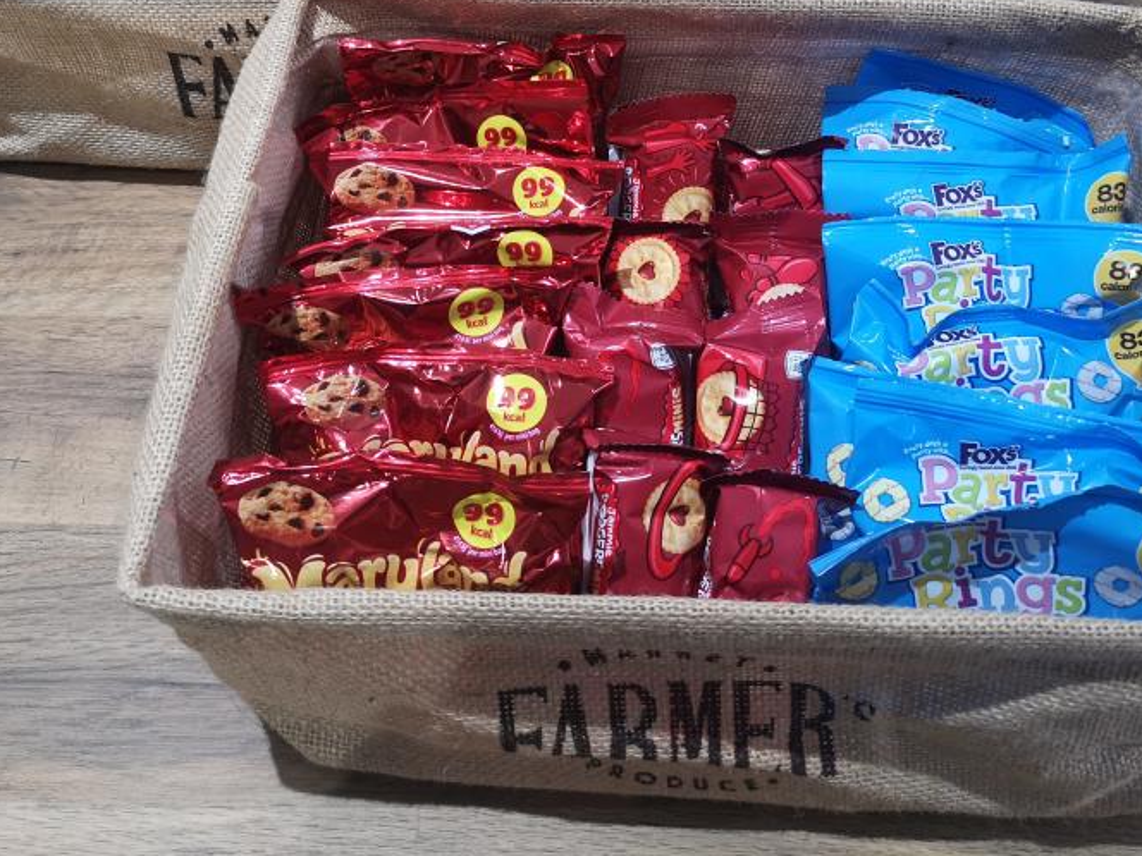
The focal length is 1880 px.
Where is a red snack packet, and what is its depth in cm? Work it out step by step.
Location: (401, 526)
Opposite edges: (226, 516), (580, 537)
Size in pixels = √((580 - 226)² + (537 - 516)²) = 355 px
True size ≈ 12.2 cm
Depth = focal length · true size / size in pixels = 1880 · 12.2 / 355 = 64.6 cm
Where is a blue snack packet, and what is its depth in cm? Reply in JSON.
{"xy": [1034, 561], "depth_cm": 64.4}
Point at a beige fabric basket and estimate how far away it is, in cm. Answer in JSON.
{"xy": [757, 655], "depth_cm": 59.6}
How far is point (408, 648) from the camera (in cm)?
59.9
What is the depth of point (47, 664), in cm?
70.8
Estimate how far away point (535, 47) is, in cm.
75.3
